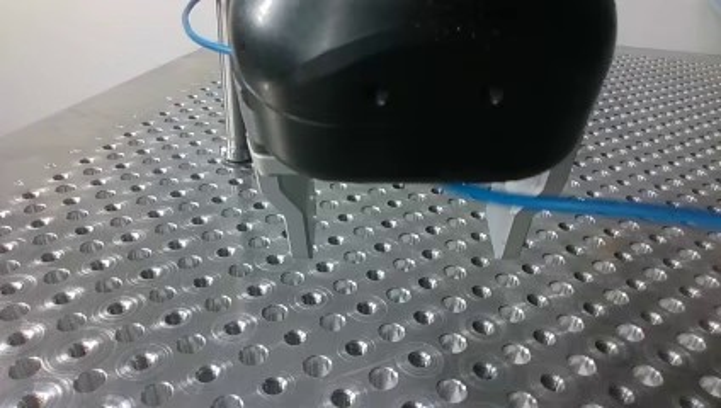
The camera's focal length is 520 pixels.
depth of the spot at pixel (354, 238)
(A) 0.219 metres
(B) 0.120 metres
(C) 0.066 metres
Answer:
A
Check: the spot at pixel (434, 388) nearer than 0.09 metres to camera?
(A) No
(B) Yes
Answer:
A
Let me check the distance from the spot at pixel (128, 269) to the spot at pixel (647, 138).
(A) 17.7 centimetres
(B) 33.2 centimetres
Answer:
B
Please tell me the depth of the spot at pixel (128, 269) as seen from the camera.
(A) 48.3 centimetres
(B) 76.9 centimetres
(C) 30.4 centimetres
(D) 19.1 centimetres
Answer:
D
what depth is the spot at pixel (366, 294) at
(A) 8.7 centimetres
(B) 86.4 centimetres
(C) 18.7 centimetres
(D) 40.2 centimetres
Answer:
C
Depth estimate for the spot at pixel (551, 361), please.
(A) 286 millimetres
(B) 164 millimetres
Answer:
B
